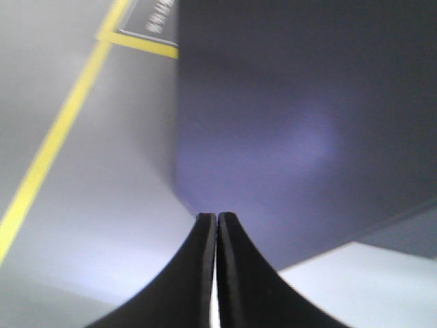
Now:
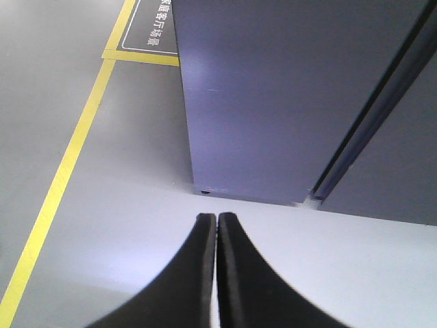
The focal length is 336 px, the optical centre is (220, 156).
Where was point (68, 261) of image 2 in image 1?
[38, 260]
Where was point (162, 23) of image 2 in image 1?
[167, 10]
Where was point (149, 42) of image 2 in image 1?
[149, 28]
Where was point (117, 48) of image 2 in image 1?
[114, 30]
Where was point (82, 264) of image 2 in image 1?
[53, 265]
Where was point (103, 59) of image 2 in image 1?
[97, 41]
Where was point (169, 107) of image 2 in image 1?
[163, 104]
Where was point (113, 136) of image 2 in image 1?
[100, 128]
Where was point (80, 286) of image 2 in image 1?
[49, 289]
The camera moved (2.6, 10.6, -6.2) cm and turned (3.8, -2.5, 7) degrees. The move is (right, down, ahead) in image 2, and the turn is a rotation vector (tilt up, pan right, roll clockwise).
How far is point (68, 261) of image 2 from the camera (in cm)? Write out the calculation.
In image 1: (38, 260)
Lens distortion: small
Corrected for the turn = (38, 260) rotated by (-3.8, 2.5, -7) degrees = (68, 303)
Disparity in y = 303 - 261 = 42 px
Pixels from centre = 303 - 156 = 147 px
Depth = (focal length * move down - pixels from centre * move ahead) / disparity = (336 * 10.6 - 147 * (-6.2)) / 42 = (3561.6 - (-911.4)) / 42 = 4473 / 42 = 106.5 cm
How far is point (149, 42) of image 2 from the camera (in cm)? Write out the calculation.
In image 1: (149, 28)
Lens distortion: small
Corrected for the turn = (149, 28) rotated by (-3.8, 2.5, -7) degrees = (152, 62)
Disparity in y = 62 - 42 = 20 px
Pixels from centre = 62 - 156 = -94 px
Depth = (focal length * move down - pixels from centre * move ahead) / disparity = (336 * 10.6 - (-94) * (-6.2)) / 20 = (3561.6 - 582.8) / 20 = 2978.8 / 20 = 148.9 cm
